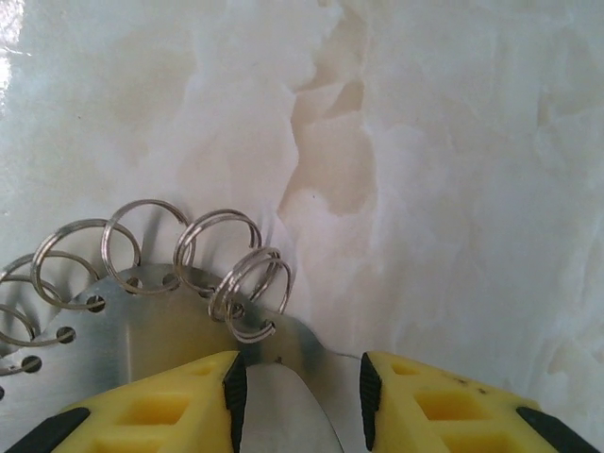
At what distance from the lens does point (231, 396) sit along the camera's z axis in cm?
8.2

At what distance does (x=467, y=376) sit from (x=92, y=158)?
12.8 cm

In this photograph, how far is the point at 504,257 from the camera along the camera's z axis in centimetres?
12.3

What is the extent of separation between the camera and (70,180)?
9.1cm

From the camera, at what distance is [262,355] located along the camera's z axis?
10.2 centimetres

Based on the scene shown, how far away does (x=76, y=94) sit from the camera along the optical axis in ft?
0.298

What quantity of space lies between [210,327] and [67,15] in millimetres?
86

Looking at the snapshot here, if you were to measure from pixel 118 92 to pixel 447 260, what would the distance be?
0.347 feet

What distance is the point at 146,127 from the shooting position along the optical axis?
95mm

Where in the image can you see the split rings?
(142, 245)

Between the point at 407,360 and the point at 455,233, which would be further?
the point at 455,233

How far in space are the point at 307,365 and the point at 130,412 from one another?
5.1 cm

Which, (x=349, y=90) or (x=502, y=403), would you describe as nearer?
(x=502, y=403)

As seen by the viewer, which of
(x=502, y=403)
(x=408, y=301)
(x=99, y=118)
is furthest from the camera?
(x=408, y=301)

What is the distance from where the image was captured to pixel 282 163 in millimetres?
104

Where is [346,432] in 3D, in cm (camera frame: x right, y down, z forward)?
(1.3, 6.0, 11.0)

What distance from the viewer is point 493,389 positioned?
7.0 cm

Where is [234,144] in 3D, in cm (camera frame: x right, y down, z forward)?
(-1.8, -2.3, 10.1)
